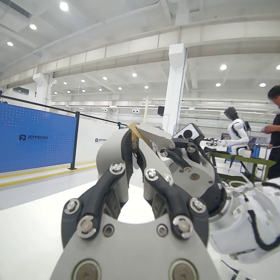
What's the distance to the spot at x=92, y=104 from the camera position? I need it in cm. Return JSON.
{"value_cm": 718.3}

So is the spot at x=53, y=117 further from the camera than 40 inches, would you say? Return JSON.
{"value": true}

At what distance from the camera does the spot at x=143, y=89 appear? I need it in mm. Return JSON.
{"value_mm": 6621}

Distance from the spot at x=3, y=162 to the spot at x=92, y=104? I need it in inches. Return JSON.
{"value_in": 245.4}

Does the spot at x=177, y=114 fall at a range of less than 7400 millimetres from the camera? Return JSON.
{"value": true}

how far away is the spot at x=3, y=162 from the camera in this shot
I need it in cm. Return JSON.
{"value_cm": 147.3}

